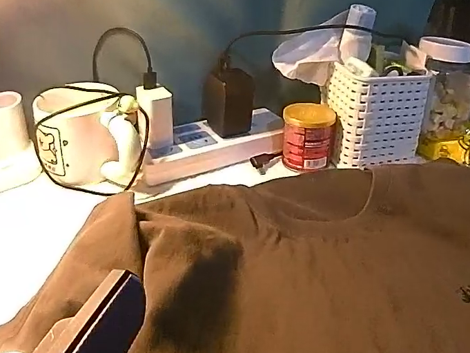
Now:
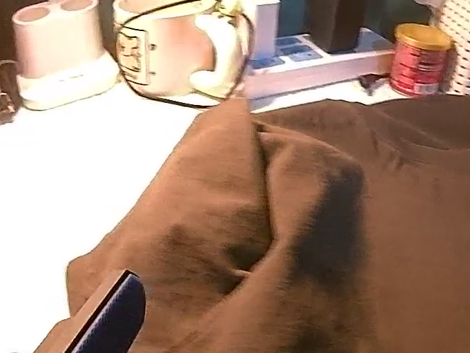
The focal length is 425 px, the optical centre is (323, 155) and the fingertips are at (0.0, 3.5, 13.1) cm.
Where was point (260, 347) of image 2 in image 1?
out of view
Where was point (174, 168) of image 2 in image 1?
[72, 254]
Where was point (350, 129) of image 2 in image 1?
[231, 210]
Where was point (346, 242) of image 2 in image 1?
[214, 311]
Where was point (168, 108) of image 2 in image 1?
[82, 196]
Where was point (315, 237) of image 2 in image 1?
[176, 309]
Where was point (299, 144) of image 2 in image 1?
[172, 230]
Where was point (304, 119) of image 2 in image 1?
[189, 205]
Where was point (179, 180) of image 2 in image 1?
[74, 264]
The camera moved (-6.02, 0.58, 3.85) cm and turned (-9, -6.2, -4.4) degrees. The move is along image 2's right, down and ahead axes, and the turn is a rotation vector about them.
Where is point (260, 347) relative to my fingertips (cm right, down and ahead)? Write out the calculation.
In image 1: out of view, so can't triangulate
Depth by eye ~ 16.0 cm
Right of the camera ~ -2.6 cm
Down from the camera ~ 7.9 cm
Offset = (right, down, depth) - fingertips = (-2.6, 7.9, 16.0) - (0.0, 3.5, 13.1) = (-2.6, 4.4, 2.9) cm
Between the fingers? no
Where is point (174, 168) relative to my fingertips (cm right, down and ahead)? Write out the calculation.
In image 1: (72, 254)
Lens distortion: too large to triangulate
Depth by eye ~ 23.2 cm
Right of the camera ~ -8.5 cm
Down from the camera ~ 0.8 cm
Offset = (right, down, depth) - fingertips = (-8.5, 0.8, 23.2) - (0.0, 3.5, 13.1) = (-8.5, -2.7, 10.1) cm
Between the fingers? no
